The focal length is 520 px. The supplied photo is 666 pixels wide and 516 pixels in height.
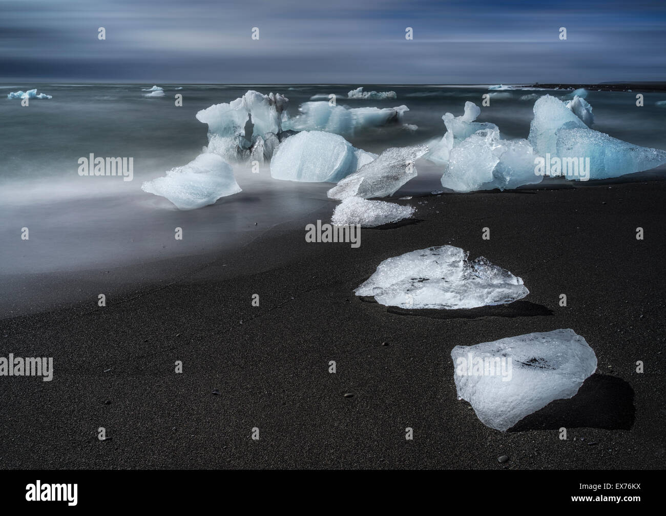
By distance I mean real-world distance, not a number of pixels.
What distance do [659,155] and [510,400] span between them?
26.2ft

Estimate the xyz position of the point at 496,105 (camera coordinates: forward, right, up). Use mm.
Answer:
(20016, 6303, 5868)

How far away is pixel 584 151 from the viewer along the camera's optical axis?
8.69 metres

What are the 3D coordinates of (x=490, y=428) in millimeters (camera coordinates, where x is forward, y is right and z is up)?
(2627, 799, -861)

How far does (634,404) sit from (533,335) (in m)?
0.62

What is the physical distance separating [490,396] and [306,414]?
0.97m

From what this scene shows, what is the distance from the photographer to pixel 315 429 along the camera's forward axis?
8.66ft

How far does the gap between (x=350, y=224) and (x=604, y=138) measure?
5.42 meters

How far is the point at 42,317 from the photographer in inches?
152

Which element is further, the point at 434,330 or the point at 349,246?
the point at 349,246

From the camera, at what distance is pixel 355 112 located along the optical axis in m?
14.0

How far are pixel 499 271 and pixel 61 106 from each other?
15905mm

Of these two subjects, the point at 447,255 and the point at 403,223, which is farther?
the point at 403,223

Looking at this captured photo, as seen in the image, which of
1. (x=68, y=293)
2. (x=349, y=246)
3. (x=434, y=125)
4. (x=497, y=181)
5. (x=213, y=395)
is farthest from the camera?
(x=434, y=125)

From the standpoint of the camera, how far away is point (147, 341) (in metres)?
3.51

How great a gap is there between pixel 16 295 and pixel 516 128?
14607 mm

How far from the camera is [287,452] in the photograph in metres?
2.49

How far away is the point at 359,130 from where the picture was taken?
14188 mm

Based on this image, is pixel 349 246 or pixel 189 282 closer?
pixel 189 282

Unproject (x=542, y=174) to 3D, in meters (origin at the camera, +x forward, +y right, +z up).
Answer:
(8.59, 3.48, 1.39)

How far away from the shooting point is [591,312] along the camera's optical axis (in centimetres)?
374
